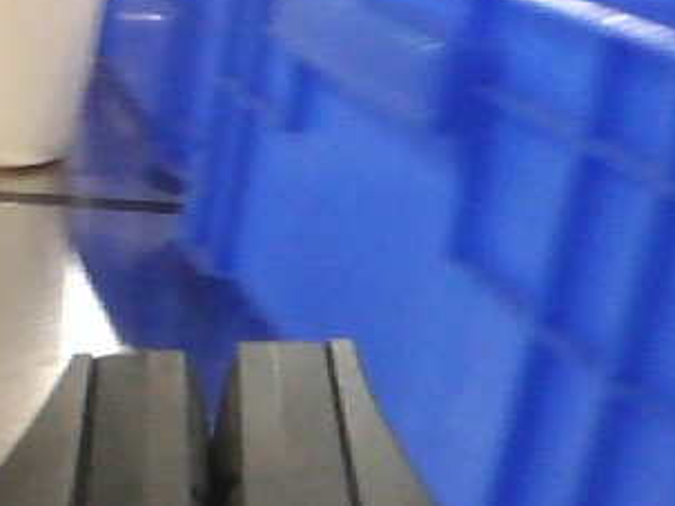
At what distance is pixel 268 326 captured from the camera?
0.435 meters

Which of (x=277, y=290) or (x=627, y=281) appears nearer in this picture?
(x=627, y=281)

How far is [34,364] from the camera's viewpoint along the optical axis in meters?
0.381

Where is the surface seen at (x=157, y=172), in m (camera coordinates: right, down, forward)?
(-0.095, -0.042, 0.577)

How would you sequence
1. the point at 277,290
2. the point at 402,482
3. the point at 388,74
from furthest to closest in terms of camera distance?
the point at 277,290
the point at 388,74
the point at 402,482

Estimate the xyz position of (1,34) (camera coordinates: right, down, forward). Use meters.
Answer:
(-0.159, -0.103, 0.502)

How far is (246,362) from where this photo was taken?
0.350ft

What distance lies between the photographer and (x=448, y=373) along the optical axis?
320 millimetres

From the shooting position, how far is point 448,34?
11.99 inches

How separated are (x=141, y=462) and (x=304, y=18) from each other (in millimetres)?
287

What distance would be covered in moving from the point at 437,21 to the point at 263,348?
223mm

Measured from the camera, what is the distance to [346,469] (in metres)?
0.092

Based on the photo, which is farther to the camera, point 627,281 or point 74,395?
point 627,281

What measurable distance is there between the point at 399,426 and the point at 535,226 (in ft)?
0.303

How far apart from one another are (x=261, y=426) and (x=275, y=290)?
13.12 inches

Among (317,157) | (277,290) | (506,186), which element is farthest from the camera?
(277,290)

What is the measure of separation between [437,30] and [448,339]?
3.45 inches

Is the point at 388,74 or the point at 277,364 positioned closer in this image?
the point at 277,364

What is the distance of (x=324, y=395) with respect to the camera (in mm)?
102

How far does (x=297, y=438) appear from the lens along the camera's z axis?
96mm

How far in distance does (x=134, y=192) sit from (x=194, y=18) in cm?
9.6

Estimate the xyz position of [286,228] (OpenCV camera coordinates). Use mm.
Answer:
(-19, -9, 417)

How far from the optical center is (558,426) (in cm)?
27.9
